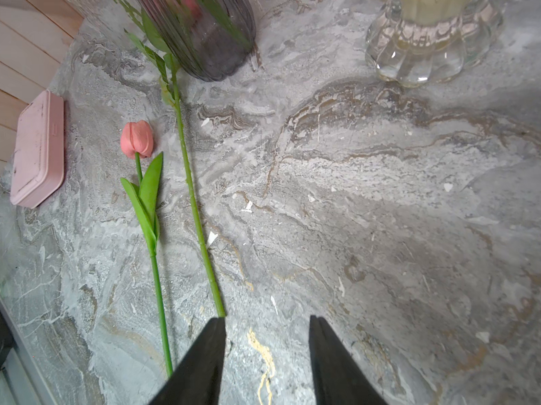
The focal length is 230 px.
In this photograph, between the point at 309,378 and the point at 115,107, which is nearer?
the point at 309,378

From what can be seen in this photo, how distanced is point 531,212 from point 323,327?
0.155 meters

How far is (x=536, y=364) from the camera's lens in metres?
0.125

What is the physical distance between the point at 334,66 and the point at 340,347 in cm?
22.5

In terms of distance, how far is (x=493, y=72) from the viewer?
0.165 meters

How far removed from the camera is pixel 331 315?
6.62 inches

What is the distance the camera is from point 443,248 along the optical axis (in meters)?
0.152

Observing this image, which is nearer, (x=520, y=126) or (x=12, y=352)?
(x=520, y=126)

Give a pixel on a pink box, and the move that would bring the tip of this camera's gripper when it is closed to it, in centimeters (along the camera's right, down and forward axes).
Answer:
[39, 150], offset (-37.2, -12.7, 26.5)

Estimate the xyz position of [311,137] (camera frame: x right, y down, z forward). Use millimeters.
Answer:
(37, -57, 210)

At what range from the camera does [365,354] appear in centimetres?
15.5

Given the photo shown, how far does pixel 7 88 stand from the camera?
0.505 meters

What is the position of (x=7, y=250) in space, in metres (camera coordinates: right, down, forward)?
(-0.444, 0.076, 0.379)

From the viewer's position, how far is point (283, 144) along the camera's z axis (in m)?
0.220

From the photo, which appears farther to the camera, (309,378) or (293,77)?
(293,77)

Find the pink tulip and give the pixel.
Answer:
(136, 138)

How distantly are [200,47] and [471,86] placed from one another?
9.78 inches

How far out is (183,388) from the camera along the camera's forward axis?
60mm

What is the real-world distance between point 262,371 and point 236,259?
8.4 cm
